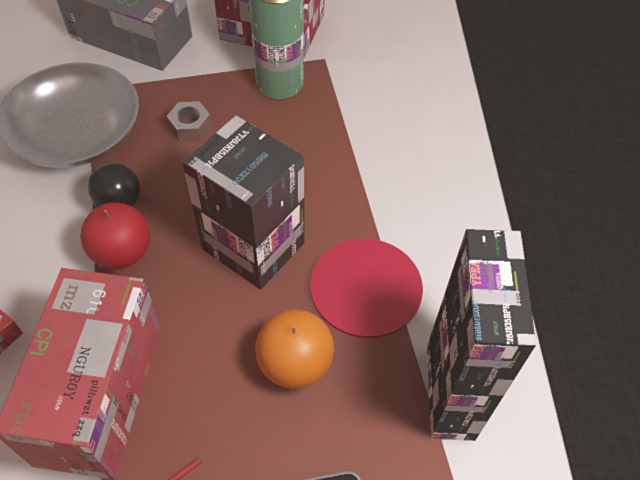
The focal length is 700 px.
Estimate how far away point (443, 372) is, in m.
0.52
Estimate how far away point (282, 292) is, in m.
0.63
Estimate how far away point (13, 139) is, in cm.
70.4
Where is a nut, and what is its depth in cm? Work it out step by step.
Position in the image: (188, 114)
Edge pixels: (168, 123), (210, 120)
Apparent size = √((210 − 168)² + (123 − 120)²) = 42 px
Actual size ≈ 4.3 cm
Depth = focal length × actual size ÷ apparent size = 700 × 4.3 ÷ 42 = 71.7 cm
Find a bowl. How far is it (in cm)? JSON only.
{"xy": [68, 114], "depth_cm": 74.5}
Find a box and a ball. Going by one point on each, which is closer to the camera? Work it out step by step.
Box: pixel (82, 375), depth ≈ 49.7 cm
Ball: pixel (113, 185), depth ≈ 64.2 cm
Depths: 49.7 < 64.2
Answer: box
